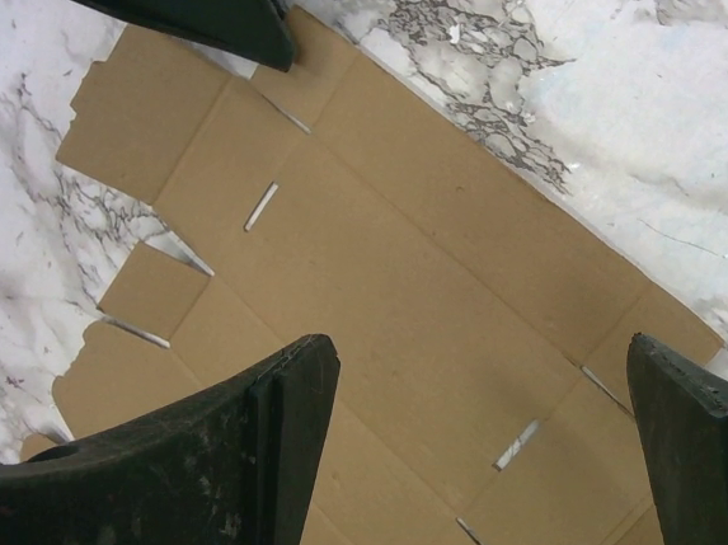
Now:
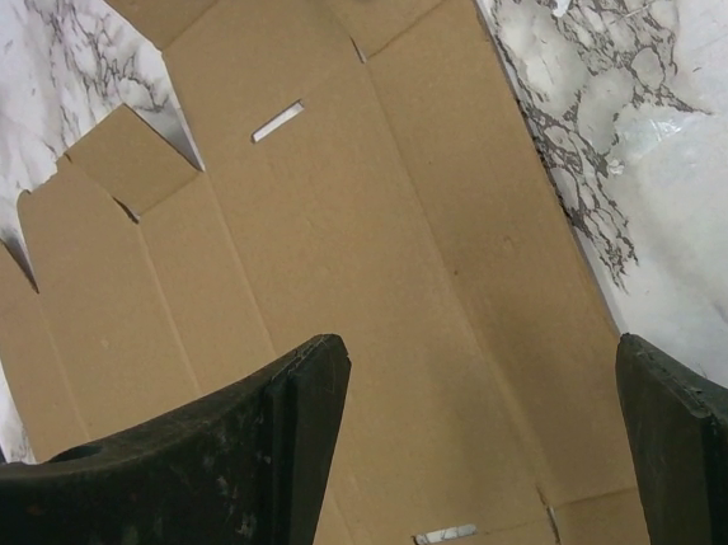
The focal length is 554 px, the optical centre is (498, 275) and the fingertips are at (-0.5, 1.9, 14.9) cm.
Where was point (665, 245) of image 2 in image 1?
[582, 152]
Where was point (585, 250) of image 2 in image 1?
[530, 182]
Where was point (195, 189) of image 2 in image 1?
[210, 292]
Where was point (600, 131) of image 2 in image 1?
[510, 100]
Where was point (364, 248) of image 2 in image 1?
[362, 258]
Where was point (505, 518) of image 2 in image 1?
[552, 396]
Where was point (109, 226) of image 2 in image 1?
[145, 363]
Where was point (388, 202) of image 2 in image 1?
[369, 216]
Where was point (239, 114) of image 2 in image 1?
[229, 217]
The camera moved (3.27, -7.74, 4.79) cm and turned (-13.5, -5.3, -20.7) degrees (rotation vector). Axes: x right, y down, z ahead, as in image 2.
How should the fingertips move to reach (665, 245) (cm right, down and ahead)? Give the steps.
Same point in image 1: (582, 152)
Lens distortion: small
With the camera's turn undone = (582, 152) rotated by (13.5, 5.3, 20.7) degrees = (711, 56)
Shift in y = 56 - 245 = -189 px
Pixels from centre = 56 - 275 = -219 px
Depth = (focal length × move down - pixels from centre × move ahead) / shift = (554 × (-7.74) - (-219) × 4.79) / (-189) = (-4287.96 - (-1049.01)) / (-189) = -3238.95 / (-189) = 17.1 cm
Right of the camera = (x - centre x) × depth / focal length = (665 - 498) × 17.1 / 554 = 5.2 cm
Down from the camera = (y - centre y) × depth / focal length = (245 - 275) × 17.1 / 554 = -0.9 cm
From the fingertips = (right, down, depth) - fingertips = (5.2, -0.9, 17.1) - (-0.5, 1.9, 14.9) = (5.7, -2.8, 2.2) cm
Is that point where the fingertips would close? no
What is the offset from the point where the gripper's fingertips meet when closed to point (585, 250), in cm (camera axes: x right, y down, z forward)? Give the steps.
Same point in image 1: (530, 182)
Lens distortion: small
With the camera's turn undone = (530, 182) rotated by (13.5, 5.3, 20.7) degrees = (643, 69)
Shift in y = 69 - 250 = -181 px
Pixels from centre = 69 - 275 = -206 px
Depth = (focal length × move down - pixels from centre × move ahead) / shift = (554 × (-7.74) - (-206) × 4.79) / (-181) = (-4287.96 - (-986.74)) / (-181) = -3301.22 / (-181) = 18.2 cm
Right of the camera = (x - centre x) × depth / focal length = (585 - 498) × 18.2 / 554 = 2.9 cm
Down from the camera = (y - centre y) × depth / focal length = (250 - 275) × 18.2 / 554 = -0.8 cm
From the fingertips = (right, down, depth) - fingertips = (2.9, -0.8, 18.2) - (-0.5, 1.9, 14.9) = (3.4, -2.7, 3.3) cm
Is that point where the fingertips would close? no
